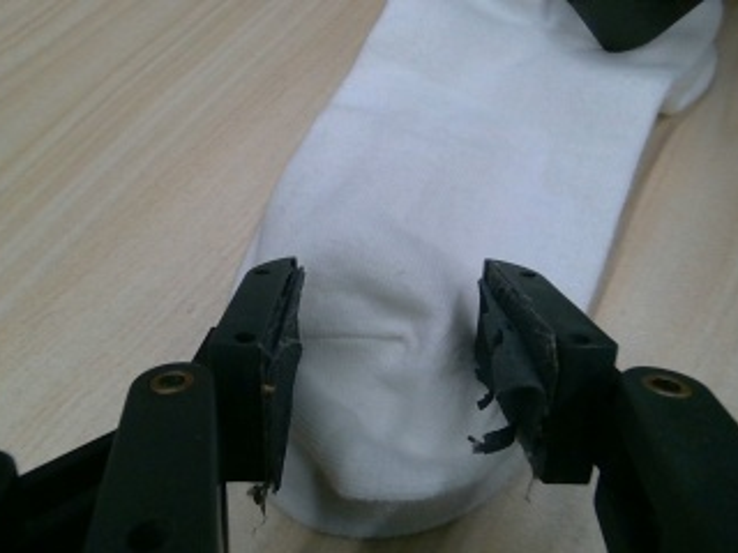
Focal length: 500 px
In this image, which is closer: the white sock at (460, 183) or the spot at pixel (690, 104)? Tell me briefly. Closer: the white sock at (460, 183)
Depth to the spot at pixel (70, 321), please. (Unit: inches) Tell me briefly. Roughly 4.6 inches from the viewpoint.
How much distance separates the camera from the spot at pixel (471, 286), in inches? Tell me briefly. Depth: 4.1 inches.
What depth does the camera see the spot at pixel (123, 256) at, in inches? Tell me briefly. 4.9 inches.
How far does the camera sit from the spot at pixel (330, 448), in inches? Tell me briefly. Maybe 3.4 inches.
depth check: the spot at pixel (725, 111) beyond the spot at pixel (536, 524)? yes
